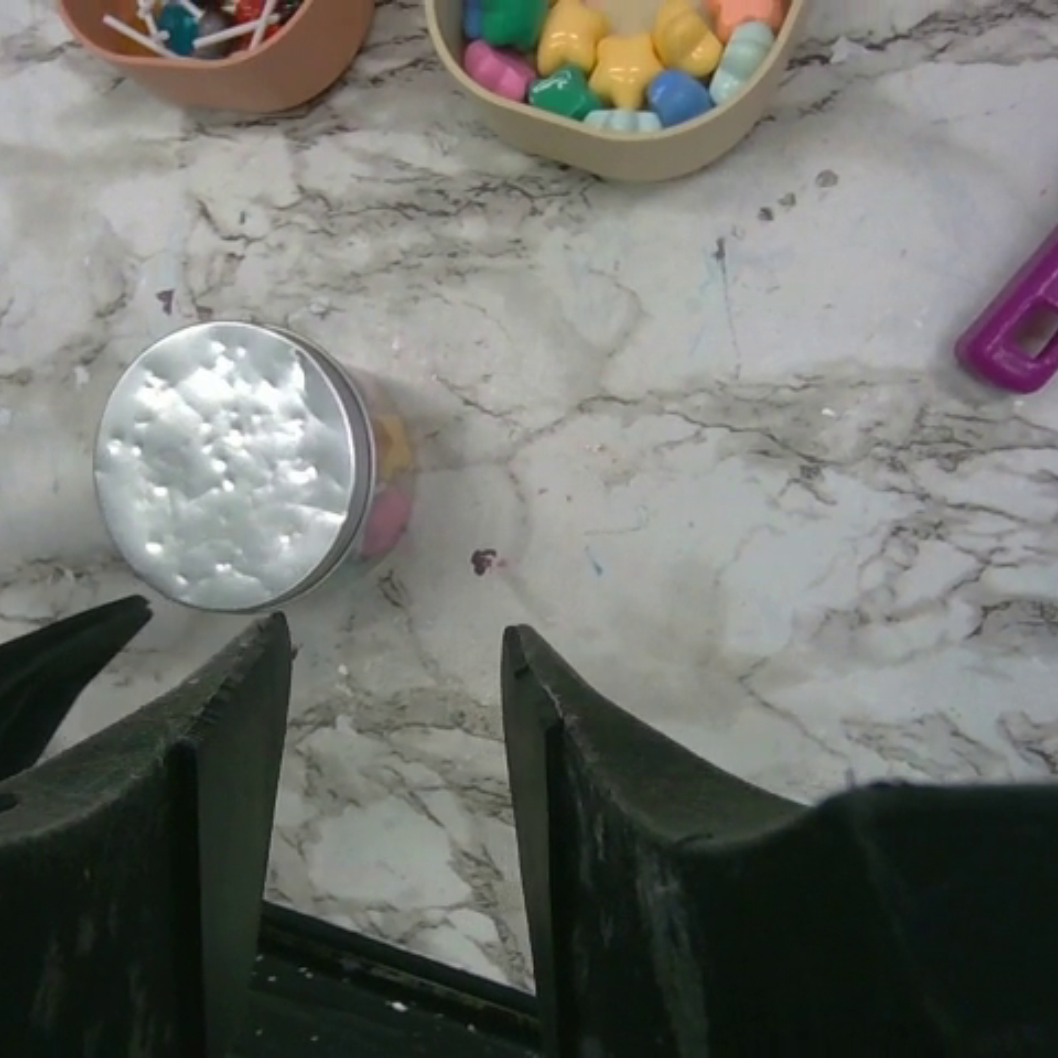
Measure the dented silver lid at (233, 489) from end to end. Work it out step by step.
Physical size ≈ 8.0 cm
Opposite edges: (233, 322), (233, 611)
Size in pixels = 611 − 322 = 289 px
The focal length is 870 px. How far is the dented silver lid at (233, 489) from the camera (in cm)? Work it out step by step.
Depth = focal length × physical size / size in pixels = 870 × 8.0 / 289 = 24.1 cm
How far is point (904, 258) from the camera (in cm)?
24.9
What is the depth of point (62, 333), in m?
0.333
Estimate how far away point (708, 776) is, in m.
0.084
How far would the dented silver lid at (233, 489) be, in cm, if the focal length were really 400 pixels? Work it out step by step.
Depth = focal length × physical size / size in pixels = 400 × 8.0 / 289 = 11.1 cm
